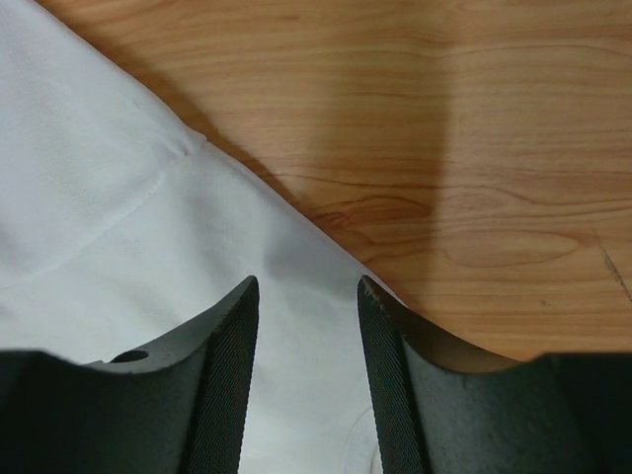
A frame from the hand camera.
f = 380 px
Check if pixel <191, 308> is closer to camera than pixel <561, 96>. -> no
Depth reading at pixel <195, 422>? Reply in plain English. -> It's about 7.1 cm away.
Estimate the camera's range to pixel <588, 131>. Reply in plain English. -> The camera is 11.5 cm from pixel <588, 131>.
